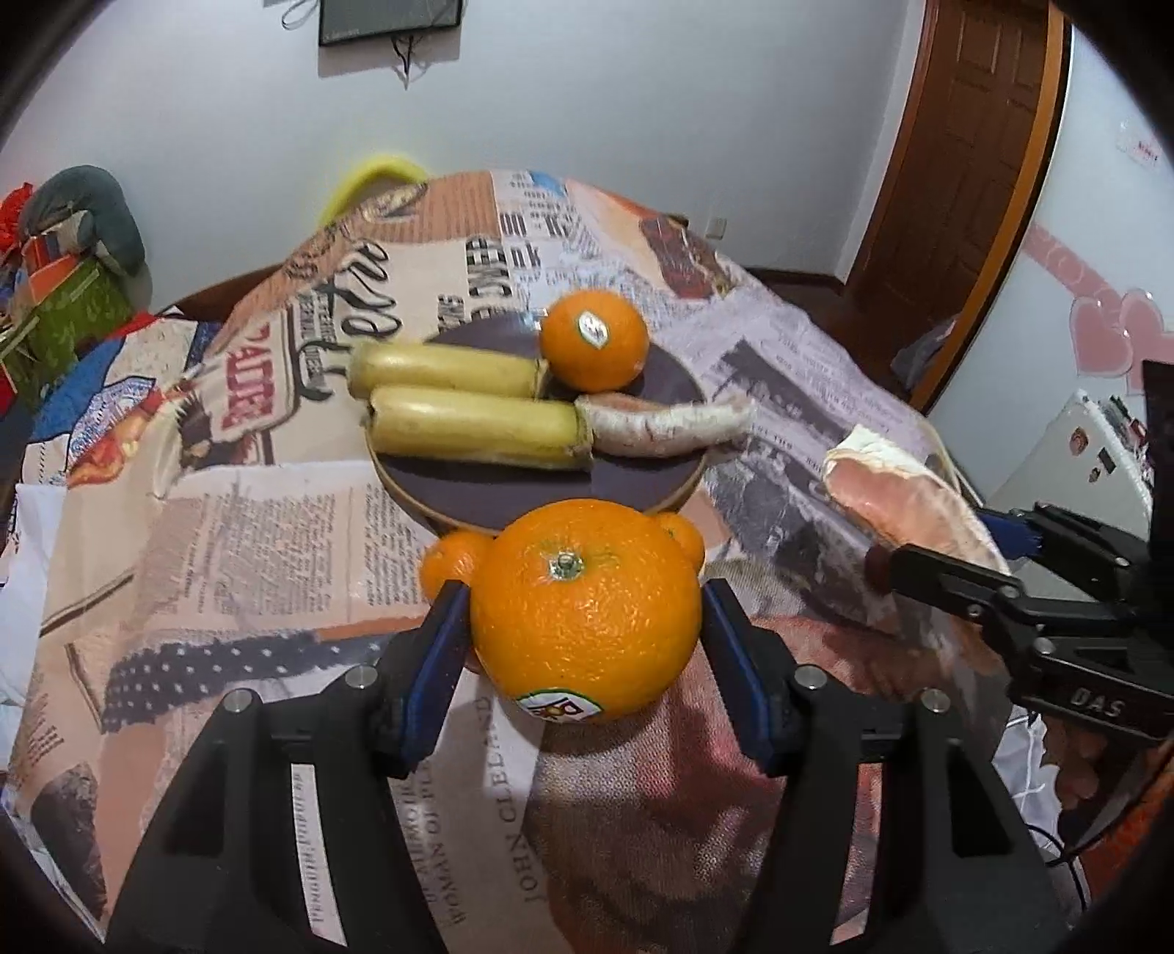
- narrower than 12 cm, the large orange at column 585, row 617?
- yes
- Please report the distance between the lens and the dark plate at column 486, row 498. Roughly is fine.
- roughly 21 cm
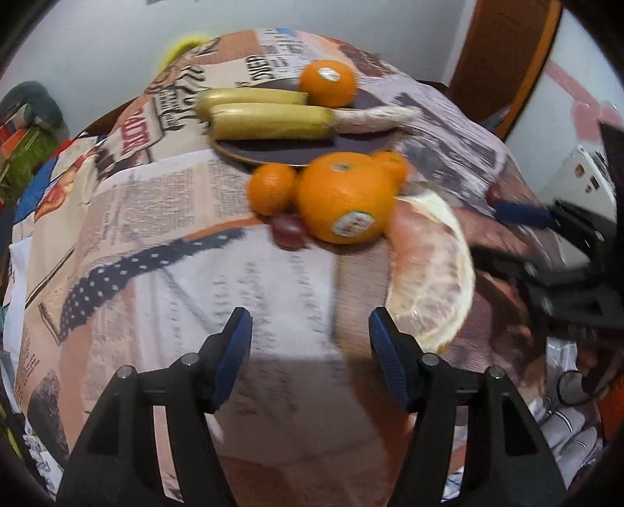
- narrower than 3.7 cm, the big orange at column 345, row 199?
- no
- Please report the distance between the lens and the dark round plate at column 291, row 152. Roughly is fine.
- roughly 19 cm
